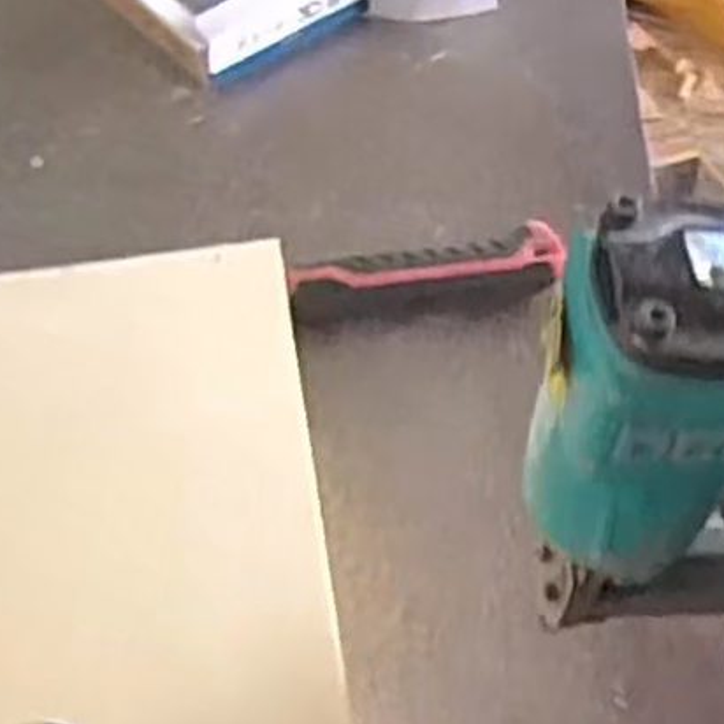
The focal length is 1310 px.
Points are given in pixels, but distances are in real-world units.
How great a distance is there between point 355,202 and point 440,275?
0.085 m

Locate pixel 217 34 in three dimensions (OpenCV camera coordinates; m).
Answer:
(-0.083, -0.188, 0.746)

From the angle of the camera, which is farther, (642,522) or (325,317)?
(325,317)

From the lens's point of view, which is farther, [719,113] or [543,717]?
[719,113]

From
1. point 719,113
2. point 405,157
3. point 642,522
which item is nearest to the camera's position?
point 642,522

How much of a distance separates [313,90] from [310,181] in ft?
0.226

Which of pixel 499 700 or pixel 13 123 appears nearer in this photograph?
pixel 499 700

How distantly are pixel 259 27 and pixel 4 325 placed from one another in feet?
1.057

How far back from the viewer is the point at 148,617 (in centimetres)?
46.9

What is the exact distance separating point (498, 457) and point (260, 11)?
31.0cm

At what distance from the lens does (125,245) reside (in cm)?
69.4

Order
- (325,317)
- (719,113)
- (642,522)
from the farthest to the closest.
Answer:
1. (719,113)
2. (325,317)
3. (642,522)

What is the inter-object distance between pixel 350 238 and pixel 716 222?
38.8 cm

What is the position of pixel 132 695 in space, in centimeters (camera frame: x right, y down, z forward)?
(-7.7, 11.1, 45.7)

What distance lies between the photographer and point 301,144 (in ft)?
2.410

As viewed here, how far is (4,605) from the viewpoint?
1.522ft

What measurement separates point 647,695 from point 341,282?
24.1cm

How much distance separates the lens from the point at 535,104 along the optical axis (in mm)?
754

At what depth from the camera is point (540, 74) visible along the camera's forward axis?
30.31 inches

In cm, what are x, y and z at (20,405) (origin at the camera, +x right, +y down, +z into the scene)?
(-12.3, 1.5, 48.4)

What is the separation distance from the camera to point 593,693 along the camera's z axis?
54.0 centimetres

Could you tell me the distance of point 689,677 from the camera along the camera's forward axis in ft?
1.774

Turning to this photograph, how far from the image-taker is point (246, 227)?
705mm
